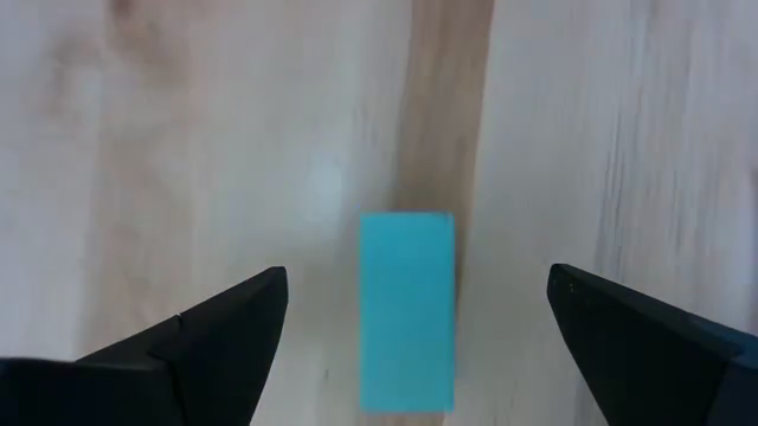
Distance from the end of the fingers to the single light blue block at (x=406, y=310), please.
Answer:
roughly 1.3 cm
